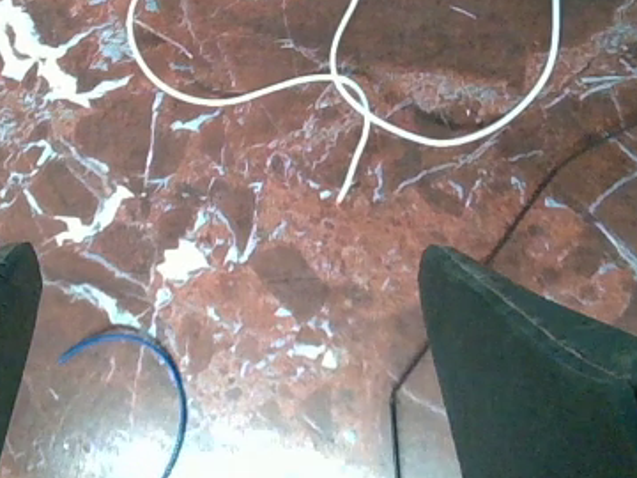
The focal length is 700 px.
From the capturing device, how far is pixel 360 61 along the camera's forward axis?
0.836 feet

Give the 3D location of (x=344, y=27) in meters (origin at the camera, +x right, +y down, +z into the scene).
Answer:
(0.009, -0.077, 0.250)

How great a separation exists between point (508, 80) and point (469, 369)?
14.8cm

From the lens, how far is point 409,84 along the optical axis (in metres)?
0.25

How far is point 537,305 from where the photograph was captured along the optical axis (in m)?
0.11

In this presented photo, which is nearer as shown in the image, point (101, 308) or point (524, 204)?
point (524, 204)

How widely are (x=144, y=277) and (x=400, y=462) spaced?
4.82 inches

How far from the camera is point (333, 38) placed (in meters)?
0.26

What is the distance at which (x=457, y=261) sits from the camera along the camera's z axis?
134 mm

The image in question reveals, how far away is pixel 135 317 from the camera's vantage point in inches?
11.33

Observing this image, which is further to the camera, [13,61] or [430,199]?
[13,61]

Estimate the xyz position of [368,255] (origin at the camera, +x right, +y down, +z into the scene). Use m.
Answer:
(0.018, 0.006, 0.263)

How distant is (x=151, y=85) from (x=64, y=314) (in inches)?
4.19

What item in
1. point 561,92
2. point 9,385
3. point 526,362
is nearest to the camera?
point 526,362

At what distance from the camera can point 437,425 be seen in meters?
0.27

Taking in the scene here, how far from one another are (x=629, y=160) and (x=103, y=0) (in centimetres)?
20.7

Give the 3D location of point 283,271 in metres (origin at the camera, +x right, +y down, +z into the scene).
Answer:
(-0.014, 0.012, 0.271)

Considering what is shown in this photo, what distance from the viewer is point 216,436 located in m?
0.29

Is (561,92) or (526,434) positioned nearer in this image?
(526,434)

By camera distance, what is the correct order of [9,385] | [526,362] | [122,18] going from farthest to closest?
[122,18]
[9,385]
[526,362]

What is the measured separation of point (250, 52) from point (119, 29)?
0.192 feet

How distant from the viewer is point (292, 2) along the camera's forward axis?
0.26m

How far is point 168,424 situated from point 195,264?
68 mm
